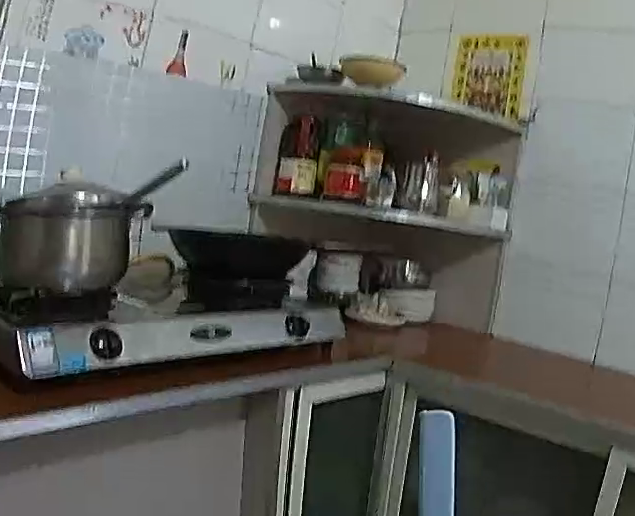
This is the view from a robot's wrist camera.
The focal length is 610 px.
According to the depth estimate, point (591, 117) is 1.61 m from the camera.
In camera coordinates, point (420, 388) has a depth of 1.27 m.
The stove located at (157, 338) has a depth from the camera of 0.96 m.
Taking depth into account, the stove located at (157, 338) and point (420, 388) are 0.59 m apart.
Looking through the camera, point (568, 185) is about 1.65 m away.
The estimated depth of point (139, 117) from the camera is 1.44 m.
